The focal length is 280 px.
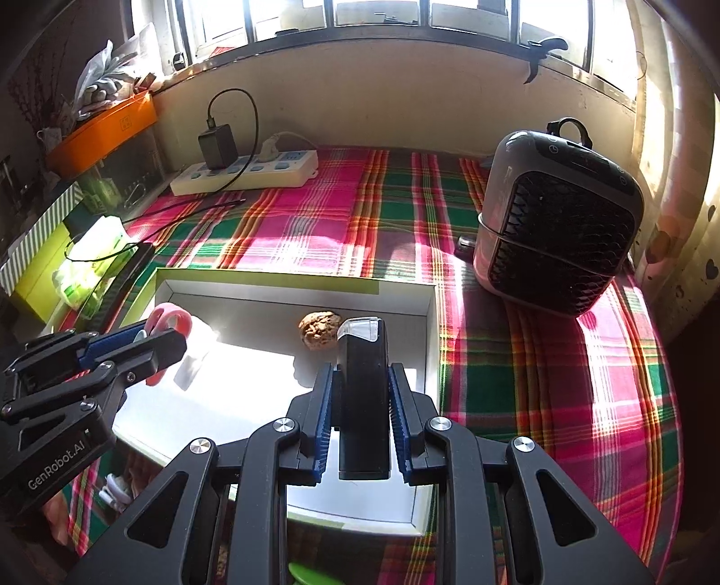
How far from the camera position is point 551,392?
0.154 m

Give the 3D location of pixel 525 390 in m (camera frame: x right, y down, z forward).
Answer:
(0.116, 0.061, 0.159)

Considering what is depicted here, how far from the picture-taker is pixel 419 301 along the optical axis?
0.186 m

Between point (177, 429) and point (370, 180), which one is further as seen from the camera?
point (370, 180)

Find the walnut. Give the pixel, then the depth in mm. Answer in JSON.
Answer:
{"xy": [319, 329], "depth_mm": 171}

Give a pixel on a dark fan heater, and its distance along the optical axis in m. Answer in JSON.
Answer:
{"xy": [558, 224], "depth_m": 0.133}

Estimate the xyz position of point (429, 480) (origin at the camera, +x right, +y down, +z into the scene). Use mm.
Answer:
(21, 51, 66)

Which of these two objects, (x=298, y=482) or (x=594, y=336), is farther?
(x=594, y=336)

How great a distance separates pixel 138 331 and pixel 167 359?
2.7 cm

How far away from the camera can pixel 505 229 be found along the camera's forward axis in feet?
0.518

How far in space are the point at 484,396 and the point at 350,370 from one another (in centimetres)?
10.8

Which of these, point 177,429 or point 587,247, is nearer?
point 587,247

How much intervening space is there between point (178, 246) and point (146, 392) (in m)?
0.185

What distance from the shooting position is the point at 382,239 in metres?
0.258

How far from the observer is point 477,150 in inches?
14.75

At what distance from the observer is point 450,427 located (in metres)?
0.076

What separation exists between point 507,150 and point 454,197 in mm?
178

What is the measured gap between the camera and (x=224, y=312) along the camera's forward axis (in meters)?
0.212

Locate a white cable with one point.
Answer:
[112,490]

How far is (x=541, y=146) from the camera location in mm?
115
